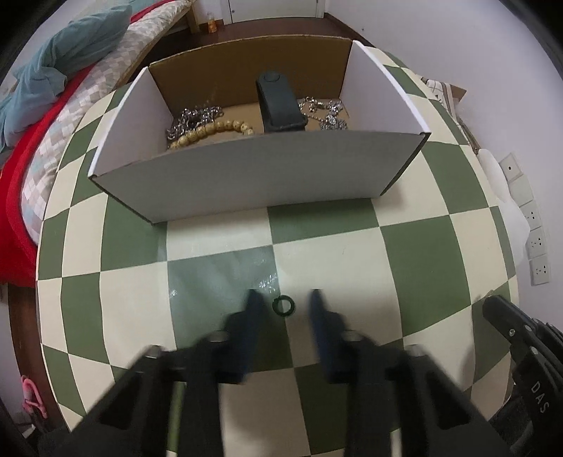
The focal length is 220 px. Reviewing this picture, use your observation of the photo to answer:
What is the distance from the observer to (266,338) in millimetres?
123

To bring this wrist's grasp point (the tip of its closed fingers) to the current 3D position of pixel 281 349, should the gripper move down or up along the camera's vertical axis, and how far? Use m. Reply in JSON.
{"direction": "down", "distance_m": 0.034}

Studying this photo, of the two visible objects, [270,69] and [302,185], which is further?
[270,69]

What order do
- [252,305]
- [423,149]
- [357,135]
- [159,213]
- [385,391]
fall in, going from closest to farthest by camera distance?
[385,391] → [357,135] → [252,305] → [159,213] → [423,149]

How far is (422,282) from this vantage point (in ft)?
0.429

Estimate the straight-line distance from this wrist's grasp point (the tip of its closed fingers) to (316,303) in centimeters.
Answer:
2.8

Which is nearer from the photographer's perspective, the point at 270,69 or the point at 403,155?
the point at 403,155

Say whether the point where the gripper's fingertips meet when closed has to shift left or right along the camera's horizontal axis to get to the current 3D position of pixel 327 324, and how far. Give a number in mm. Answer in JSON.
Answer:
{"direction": "right", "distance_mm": 20}

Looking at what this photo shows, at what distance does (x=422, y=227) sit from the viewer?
142 mm

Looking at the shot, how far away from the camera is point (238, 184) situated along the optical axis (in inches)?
4.46

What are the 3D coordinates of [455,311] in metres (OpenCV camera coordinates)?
(0.136, 0.057, 0.123)

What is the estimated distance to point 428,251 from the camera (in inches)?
5.40

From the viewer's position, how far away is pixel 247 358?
0.075 meters

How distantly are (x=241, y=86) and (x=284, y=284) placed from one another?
0.172 m

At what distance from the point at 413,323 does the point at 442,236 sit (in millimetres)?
74

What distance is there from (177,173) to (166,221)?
6.4cm

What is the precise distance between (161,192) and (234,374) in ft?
0.329

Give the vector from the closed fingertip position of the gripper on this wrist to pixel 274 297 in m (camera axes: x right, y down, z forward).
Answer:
(-0.006, 0.002, -0.001)

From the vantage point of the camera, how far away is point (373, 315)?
0.126 metres

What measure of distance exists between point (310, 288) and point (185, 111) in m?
0.194

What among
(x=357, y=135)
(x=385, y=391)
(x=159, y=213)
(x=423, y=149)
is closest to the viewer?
(x=385, y=391)

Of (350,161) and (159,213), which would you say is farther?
(159,213)

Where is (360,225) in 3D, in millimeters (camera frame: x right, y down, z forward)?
(53, -9, 143)

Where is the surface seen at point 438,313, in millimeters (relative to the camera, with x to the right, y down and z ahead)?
(115, 56, 124)

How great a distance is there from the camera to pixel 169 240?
14.0cm

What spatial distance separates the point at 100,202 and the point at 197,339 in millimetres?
162

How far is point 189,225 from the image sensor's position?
0.143 metres
